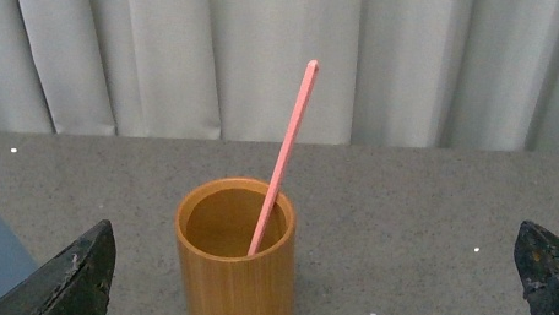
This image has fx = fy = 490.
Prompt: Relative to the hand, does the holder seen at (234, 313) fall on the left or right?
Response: left

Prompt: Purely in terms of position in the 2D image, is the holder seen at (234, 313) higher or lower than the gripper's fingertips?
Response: lower

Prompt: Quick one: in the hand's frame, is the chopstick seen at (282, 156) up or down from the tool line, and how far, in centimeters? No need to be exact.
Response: down 12 cm

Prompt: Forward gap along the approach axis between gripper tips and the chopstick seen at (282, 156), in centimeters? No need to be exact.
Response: 21 cm

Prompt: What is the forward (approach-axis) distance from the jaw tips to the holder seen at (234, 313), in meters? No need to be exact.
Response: 0.14 m

